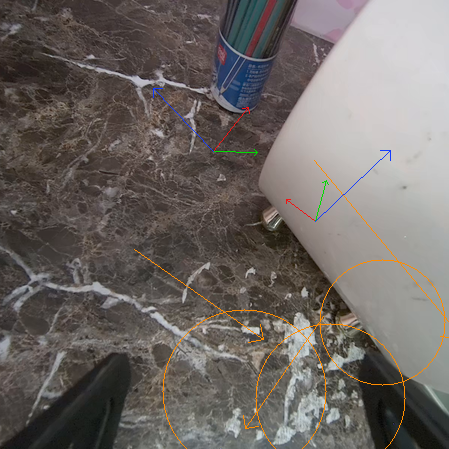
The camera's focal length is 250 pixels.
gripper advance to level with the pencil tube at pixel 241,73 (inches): 9.5
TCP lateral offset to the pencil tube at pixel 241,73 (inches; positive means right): -0.1
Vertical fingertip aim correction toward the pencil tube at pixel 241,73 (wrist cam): up
